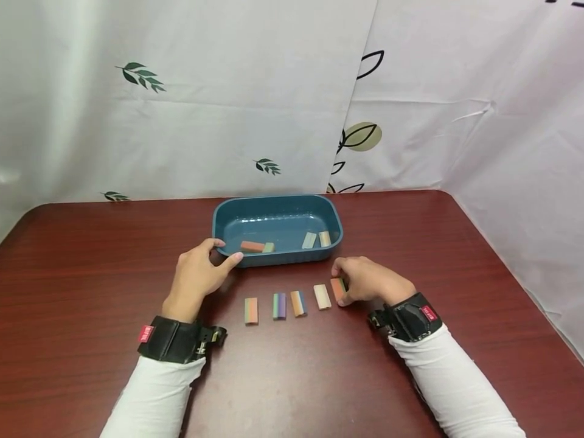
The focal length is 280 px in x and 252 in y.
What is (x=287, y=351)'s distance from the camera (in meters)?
0.434

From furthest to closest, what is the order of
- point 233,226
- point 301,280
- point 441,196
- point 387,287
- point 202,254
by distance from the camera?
point 441,196 → point 233,226 → point 301,280 → point 202,254 → point 387,287

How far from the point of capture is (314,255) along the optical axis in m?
0.526

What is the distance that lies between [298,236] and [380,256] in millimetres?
173

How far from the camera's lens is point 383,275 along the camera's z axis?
0.406 m

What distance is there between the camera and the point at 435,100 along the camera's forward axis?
21.16 inches

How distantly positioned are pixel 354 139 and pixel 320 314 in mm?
394

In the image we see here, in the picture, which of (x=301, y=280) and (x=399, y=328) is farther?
(x=301, y=280)

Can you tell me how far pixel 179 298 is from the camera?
0.390 m

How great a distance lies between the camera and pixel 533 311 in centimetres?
49.0

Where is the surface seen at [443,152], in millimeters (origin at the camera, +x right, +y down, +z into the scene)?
(344, -167, 627)

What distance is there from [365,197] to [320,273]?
29.6cm

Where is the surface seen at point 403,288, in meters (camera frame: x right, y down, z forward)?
(0.158, 0.110, 0.393)

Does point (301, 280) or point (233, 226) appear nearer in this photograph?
point (301, 280)

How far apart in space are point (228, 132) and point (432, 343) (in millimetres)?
509

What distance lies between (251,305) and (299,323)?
0.285 ft

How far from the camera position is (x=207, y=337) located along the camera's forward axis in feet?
1.280

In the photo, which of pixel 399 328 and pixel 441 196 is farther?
pixel 441 196

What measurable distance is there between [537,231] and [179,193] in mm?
716

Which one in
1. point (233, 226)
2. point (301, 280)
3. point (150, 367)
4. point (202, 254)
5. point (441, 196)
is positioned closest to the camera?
point (150, 367)

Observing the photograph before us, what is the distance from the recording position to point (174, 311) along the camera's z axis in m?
0.379

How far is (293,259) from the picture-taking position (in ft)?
1.720

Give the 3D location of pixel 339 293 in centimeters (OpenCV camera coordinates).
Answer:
(8.3, 14.6, 49.1)
